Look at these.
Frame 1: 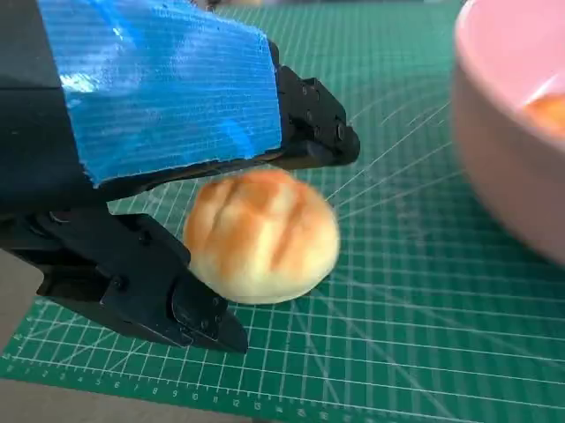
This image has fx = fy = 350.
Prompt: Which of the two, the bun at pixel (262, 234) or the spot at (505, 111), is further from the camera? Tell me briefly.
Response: The farther one is the bun at pixel (262, 234).

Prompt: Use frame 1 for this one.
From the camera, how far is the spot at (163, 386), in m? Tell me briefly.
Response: The camera is 0.157 m from the spot at (163, 386).

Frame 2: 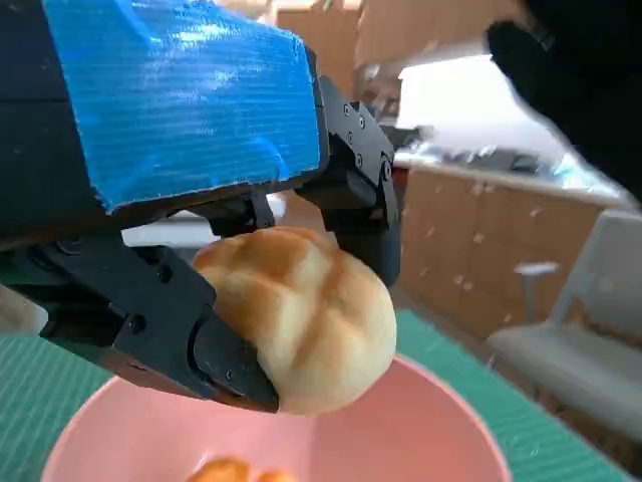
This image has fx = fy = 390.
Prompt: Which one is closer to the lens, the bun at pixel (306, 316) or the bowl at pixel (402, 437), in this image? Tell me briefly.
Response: The bun is nearer the lens.

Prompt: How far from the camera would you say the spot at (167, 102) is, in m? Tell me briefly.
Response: Roughly 0.060 m.

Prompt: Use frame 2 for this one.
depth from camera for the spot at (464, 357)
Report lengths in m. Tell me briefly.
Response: Approximately 0.462 m.

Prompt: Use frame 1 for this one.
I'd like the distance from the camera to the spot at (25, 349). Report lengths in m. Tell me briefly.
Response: 0.173 m from the camera.

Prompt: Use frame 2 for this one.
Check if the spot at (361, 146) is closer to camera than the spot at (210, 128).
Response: no

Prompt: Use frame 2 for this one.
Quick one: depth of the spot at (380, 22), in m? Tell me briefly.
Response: I'd estimate 2.986 m.

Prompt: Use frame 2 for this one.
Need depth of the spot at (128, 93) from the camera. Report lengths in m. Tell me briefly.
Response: About 0.055 m from the camera.

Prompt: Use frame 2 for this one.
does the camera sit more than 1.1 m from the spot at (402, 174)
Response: yes

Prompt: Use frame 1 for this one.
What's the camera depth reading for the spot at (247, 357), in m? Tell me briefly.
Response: Roughly 0.162 m.

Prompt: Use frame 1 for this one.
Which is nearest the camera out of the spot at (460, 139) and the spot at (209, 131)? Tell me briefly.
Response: The spot at (209, 131) is nearer the lens.

